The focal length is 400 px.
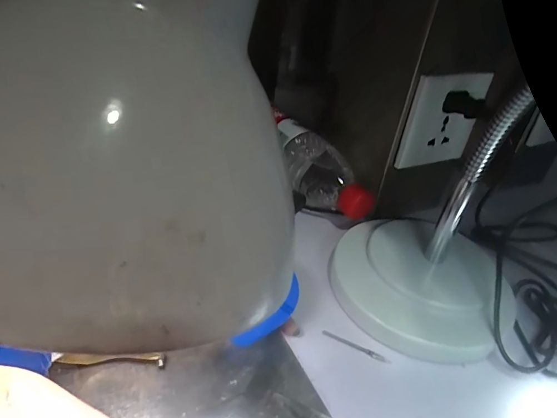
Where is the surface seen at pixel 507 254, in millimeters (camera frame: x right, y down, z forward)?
(196, 39, 339)

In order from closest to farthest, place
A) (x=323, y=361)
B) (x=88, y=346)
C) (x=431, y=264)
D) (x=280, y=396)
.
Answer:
(x=88, y=346)
(x=280, y=396)
(x=323, y=361)
(x=431, y=264)

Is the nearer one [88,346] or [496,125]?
[88,346]

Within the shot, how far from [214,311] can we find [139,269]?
0.067 feet

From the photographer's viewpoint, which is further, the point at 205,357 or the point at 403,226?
the point at 403,226

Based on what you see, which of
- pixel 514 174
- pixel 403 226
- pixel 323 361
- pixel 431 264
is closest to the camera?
pixel 323 361

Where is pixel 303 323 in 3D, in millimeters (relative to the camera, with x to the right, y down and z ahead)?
(19, 85, 295)

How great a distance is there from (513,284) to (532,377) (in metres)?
0.077

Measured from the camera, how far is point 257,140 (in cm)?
11.5

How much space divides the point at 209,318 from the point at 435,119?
330 mm

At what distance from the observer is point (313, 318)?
302 mm

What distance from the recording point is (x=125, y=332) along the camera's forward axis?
0.253 feet

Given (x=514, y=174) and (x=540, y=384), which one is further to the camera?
(x=514, y=174)

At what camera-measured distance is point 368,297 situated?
0.306 m

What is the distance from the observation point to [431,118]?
353mm

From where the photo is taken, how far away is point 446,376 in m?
0.272

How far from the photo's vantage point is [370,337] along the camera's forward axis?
286 millimetres

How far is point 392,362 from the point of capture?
275 mm

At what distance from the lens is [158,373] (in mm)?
249

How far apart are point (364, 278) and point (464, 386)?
99 mm

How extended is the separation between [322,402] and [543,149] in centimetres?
41.4

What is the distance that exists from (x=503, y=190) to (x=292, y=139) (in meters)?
0.283

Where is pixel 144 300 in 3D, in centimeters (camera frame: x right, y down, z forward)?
(-2.6, 1.8, 7.8)
